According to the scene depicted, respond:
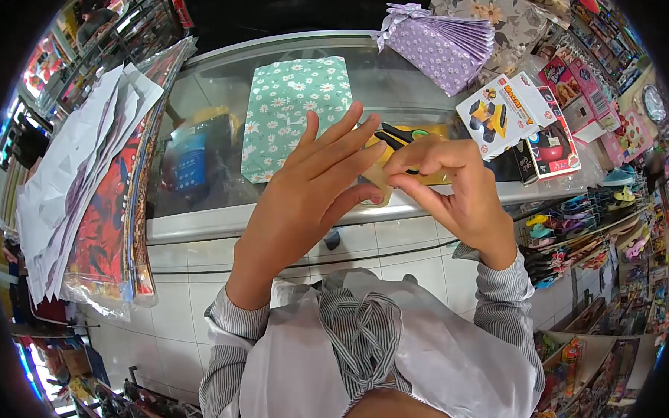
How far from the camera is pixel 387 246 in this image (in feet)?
4.293

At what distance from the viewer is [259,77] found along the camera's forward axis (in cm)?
30.2

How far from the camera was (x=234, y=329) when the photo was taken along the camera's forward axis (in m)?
0.248

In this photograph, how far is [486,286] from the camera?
254 millimetres

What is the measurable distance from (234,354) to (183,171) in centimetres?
36.6

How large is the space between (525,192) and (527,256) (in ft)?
3.992

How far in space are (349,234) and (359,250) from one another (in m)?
0.111

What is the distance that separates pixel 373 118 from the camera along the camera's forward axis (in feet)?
0.551

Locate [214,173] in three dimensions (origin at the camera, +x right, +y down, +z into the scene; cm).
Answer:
(-23.0, -7.0, 39.2)

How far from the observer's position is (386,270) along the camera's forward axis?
49.24 inches

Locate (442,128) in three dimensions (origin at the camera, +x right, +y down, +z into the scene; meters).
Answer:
(0.254, -0.193, 0.474)

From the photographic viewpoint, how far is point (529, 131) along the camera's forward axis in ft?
0.655

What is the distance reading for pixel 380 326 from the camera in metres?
0.207

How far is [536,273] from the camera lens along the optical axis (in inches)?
37.48

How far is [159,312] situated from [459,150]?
1.769 m

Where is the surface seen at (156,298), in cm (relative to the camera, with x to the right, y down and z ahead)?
(-24.9, 12.0, 22.7)
